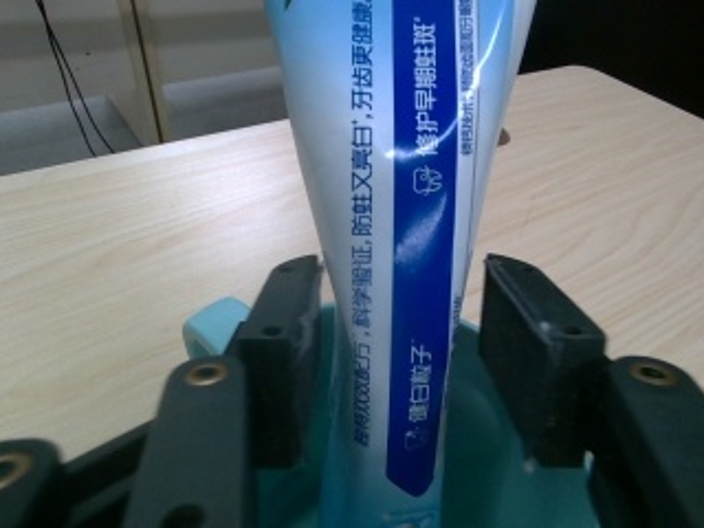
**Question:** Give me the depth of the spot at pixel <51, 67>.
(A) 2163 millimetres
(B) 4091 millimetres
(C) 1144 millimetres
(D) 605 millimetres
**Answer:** C

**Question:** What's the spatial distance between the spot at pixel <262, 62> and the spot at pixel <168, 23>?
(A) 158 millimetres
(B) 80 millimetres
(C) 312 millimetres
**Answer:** C

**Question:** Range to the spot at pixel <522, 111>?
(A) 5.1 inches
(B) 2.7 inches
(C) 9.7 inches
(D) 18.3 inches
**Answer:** D

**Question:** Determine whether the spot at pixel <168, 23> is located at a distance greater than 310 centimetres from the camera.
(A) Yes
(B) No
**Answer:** B

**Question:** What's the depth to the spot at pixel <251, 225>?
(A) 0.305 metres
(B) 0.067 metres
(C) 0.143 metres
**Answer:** A

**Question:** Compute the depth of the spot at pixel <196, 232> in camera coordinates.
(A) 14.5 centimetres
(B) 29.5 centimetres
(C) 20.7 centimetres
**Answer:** B

